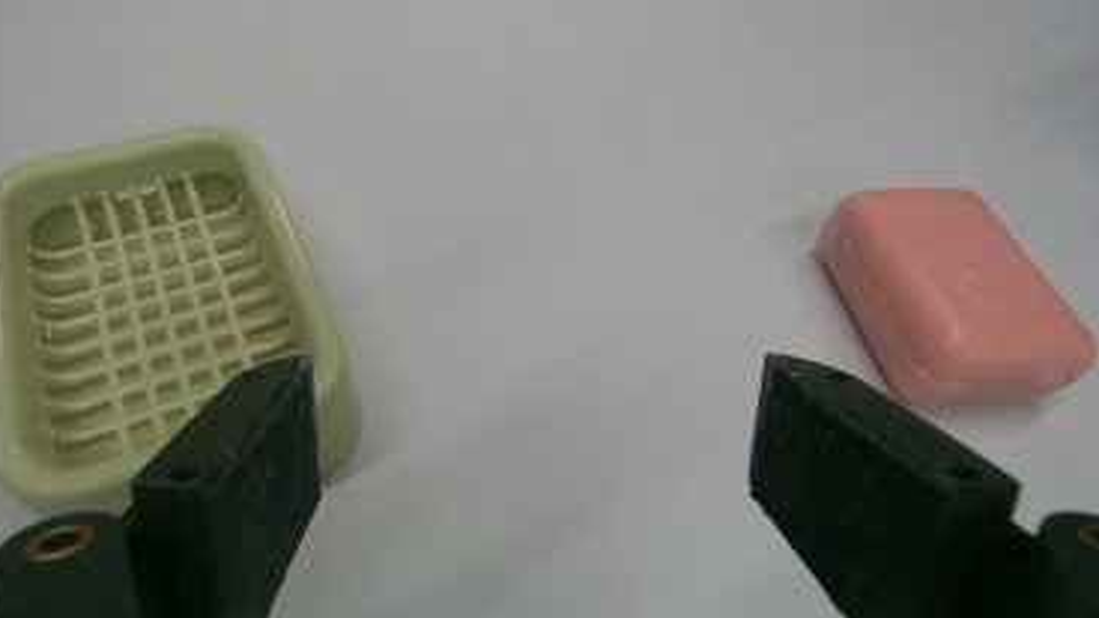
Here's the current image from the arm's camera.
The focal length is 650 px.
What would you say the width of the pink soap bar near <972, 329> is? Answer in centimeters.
Around 5.6 cm, I'd say.
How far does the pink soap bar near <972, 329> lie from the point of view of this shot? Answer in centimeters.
Somewhere near 19.2 cm.
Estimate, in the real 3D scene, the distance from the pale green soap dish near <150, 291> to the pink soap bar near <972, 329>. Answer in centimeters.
Close to 24.8 cm.
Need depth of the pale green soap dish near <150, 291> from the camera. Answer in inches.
The camera is 7.8 in from the pale green soap dish near <150, 291>.
